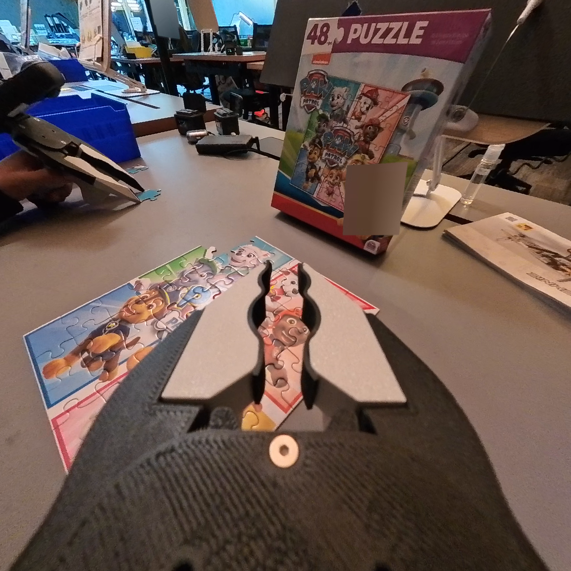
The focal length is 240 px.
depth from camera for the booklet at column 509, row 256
29.6 centimeters
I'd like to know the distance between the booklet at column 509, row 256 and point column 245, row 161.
50.9 centimeters
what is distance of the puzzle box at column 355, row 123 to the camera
26.5 centimeters
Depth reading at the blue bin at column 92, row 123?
47.6 centimeters
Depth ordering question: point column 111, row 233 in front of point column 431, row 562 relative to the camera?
No
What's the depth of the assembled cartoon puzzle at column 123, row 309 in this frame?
25.2 centimeters
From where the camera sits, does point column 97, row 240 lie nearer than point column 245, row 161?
Yes
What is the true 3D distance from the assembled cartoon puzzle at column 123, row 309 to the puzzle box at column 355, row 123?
32.1 centimeters
